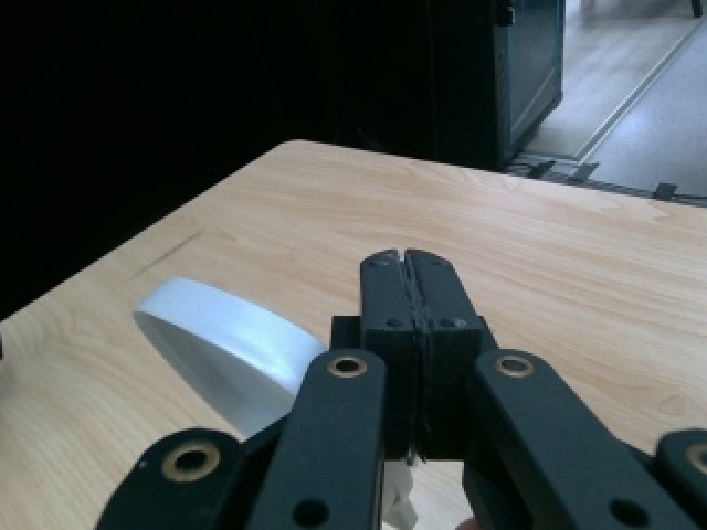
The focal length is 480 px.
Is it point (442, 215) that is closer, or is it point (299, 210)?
point (442, 215)

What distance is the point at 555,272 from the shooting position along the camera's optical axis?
1.120ft

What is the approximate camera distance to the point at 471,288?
0.348 meters

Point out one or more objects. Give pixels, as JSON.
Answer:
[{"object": "white lid", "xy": [217, 332]}]

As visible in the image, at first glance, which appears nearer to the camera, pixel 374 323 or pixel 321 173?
pixel 374 323

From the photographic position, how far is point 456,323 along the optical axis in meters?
0.081

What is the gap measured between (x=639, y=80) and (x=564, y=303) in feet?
7.058

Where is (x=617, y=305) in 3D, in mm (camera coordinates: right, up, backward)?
(170, -26, -305)

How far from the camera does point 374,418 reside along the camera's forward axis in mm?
61

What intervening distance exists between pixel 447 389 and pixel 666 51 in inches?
107.07

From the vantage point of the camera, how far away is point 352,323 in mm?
94

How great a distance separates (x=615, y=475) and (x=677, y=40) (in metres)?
2.884

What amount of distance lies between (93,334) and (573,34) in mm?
2953

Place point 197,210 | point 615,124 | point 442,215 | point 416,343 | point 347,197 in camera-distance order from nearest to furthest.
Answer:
point 416,343, point 442,215, point 347,197, point 197,210, point 615,124

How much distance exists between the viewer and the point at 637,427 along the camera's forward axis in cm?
24.2

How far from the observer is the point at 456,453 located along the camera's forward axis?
0.267ft

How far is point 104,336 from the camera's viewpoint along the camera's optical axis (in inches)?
15.87

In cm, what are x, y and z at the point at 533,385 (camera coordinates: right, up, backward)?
(2.5, -1.7, -6.6)
